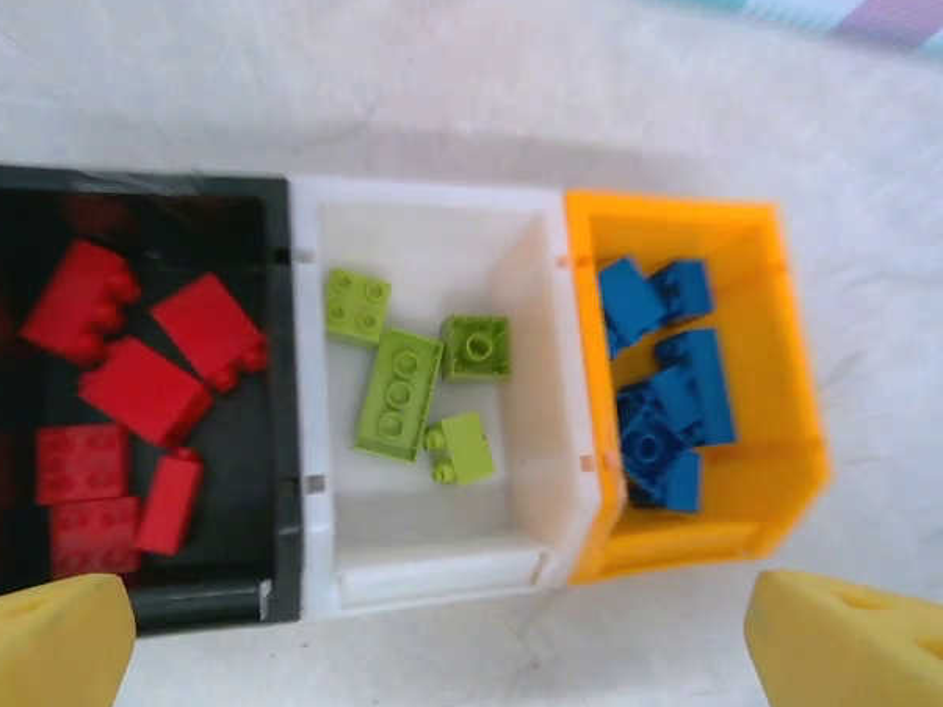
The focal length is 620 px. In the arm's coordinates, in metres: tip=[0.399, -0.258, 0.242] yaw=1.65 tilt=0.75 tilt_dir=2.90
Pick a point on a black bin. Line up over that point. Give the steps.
Black bin: at (289, 389)
Spot straight below the gripper: (322, 562)
Offset right in the image ≈ -0.017 m
Offset up in the image ≈ 0.064 m
Image right, in the arm's axes = (cos(yaw), sin(yaw)) = (cos(1.65), sin(1.65)) = (-0.079, 0.997)
Image up, in the arm's axes = (-sin(yaw), cos(yaw)) = (-0.997, -0.079)
Move = offset right × image right + offset up × image up = -0.017 × (-0.079, 0.997) + 0.064 × (-0.997, -0.079) = (-0.062, -0.022) m
Goal = tip + move = (0.399, -0.258) + (-0.062, -0.022) = (0.337, -0.280) m
Distance to move = √((-0.062)² + (-0.022)²) = 0.066 m
Lined up before moving (within 0.02 m)? 0.066 ≥ 0.02, so no
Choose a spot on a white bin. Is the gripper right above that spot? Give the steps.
White bin: at (552, 309)
Spot straight below the gripper: (322, 562)
Offset right in the image ≈ 0.095 m
Offset up in the image ≈ 0.105 m
Image right, in the arm's axes = (cos(yaw), sin(yaw)) = (cos(1.65), sin(1.65)) = (-0.079, 0.997)
Image up, in the arm's axes = (-sin(yaw), cos(yaw)) = (-0.997, -0.079)
Move = offset right × image right + offset up × image up = 0.095 × (-0.079, 0.997) + 0.105 × (-0.997, -0.079) = (-0.112, 0.086) m
Goal = tip + move = (0.399, -0.258) + (-0.112, 0.086) = (0.287, -0.172) m
Distance to move = √((-0.112)² + 0.086²) = 0.141 m
Lined up (within 0.02 m)? 0.141 ≥ 0.02, so no
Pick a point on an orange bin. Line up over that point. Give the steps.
Orange bin: at (669, 212)
Spot straight below the gripper: (322, 562)
Offset right in the image ≈ 0.156 m
Offset up in the image ≈ 0.158 m
Image right, in the arm's axes = (cos(yaw), sin(yaw)) = (cos(1.65), sin(1.65)) = (-0.079, 0.997)
Image up, in the arm's axes = (-sin(yaw), cos(yaw)) = (-0.997, -0.079)
Move = offset right × image right + offset up × image up = 0.156 × (-0.079, 0.997) + 0.158 × (-0.997, -0.079) = (-0.170, 0.143) m
Goal = tip + move = (0.399, -0.258) + (-0.170, 0.143) = (0.229, -0.115) m
Distance to move = √((-0.170)² + 0.143²) = 0.222 m
Lined up before moving (within 0.02 m)? 0.222 ≥ 0.02, so no
